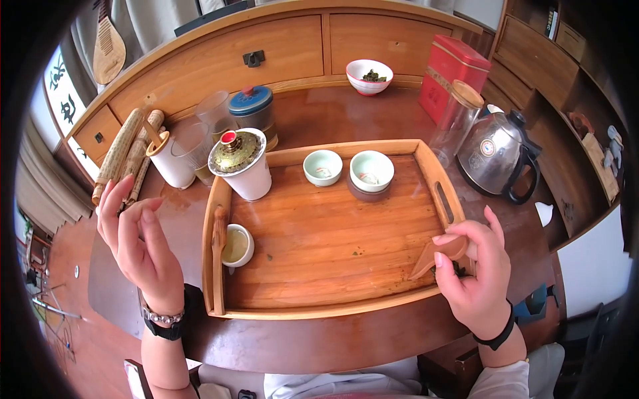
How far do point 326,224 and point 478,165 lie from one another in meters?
0.282

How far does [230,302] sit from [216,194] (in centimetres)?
15.7

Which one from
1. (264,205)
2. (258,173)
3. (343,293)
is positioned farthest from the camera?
(264,205)

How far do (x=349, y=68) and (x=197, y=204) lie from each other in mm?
447

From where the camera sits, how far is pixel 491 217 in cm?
18.1

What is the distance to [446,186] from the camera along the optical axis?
0.871 feet

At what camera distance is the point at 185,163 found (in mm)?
273

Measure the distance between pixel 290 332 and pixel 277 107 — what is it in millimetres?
455

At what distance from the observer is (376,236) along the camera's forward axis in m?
0.272

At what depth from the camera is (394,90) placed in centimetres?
46.4

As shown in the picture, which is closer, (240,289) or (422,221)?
(240,289)

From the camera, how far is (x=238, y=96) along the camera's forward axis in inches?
10.91

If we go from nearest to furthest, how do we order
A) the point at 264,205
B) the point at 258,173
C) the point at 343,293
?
1. the point at 343,293
2. the point at 258,173
3. the point at 264,205

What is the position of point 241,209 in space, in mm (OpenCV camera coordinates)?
(-130, 6, 297)

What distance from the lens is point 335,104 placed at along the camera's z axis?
43.8 cm

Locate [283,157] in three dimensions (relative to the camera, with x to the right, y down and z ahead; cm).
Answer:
(-6.9, -7.9, 32.1)

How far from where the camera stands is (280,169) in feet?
1.094

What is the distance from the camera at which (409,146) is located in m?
0.332

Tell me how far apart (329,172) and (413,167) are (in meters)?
0.150

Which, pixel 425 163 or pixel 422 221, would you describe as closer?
pixel 422 221

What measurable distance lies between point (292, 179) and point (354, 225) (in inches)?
4.92

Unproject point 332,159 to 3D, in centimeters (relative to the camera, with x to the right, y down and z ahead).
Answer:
(1.0, -7.5, 32.0)
